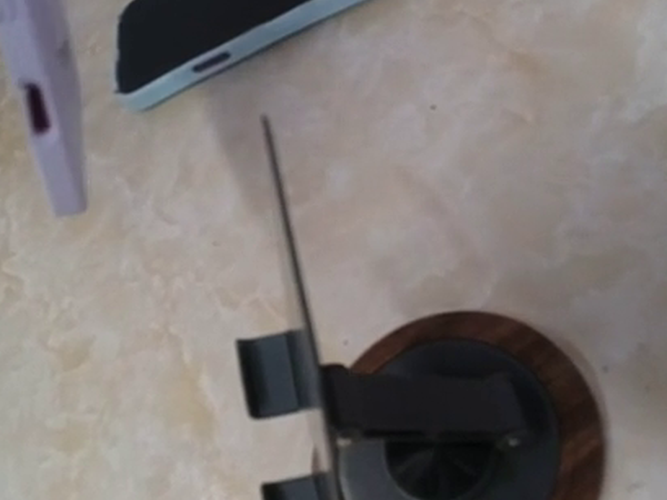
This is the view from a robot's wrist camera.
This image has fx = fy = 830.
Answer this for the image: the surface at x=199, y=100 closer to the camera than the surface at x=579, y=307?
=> No.
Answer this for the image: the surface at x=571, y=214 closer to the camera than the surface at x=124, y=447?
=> Yes.
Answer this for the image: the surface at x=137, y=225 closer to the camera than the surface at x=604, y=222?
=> No.
